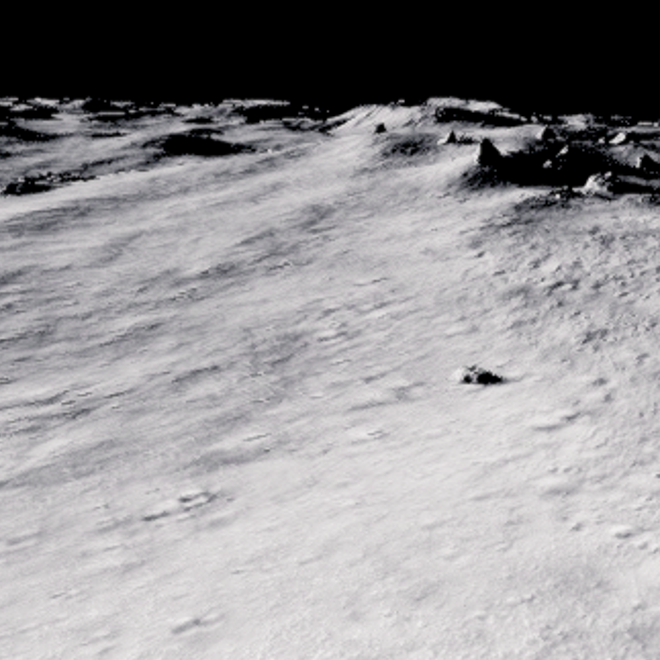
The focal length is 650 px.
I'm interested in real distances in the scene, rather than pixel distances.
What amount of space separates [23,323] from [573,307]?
2988cm

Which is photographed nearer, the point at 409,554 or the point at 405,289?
the point at 409,554

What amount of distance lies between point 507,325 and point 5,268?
39.1m

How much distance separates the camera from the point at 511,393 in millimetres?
24030

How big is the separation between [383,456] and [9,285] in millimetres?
36136

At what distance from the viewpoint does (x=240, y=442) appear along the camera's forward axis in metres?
22.1

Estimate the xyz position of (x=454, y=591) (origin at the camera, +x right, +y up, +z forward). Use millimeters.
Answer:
(2092, -4344, 12380)

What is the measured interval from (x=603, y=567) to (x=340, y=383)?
15.6 metres

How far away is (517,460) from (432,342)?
13.0m

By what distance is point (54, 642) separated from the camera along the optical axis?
12124 millimetres

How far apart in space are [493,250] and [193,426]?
29020mm

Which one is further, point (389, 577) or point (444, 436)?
point (444, 436)

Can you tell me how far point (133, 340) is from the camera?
35117 millimetres

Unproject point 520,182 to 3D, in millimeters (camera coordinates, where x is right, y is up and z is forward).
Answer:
(21157, 16764, 72637)

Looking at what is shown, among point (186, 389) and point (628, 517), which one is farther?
point (186, 389)

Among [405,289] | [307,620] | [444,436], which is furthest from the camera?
[405,289]

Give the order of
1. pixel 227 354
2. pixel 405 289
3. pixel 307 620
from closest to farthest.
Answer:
pixel 307 620, pixel 227 354, pixel 405 289

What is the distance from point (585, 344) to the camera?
2810 cm

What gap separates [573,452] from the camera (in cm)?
1858

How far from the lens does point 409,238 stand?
52.4m

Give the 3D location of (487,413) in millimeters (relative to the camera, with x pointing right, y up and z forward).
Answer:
(5070, -2534, 22518)

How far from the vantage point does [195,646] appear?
1155 centimetres

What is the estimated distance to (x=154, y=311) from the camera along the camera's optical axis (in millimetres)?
39698
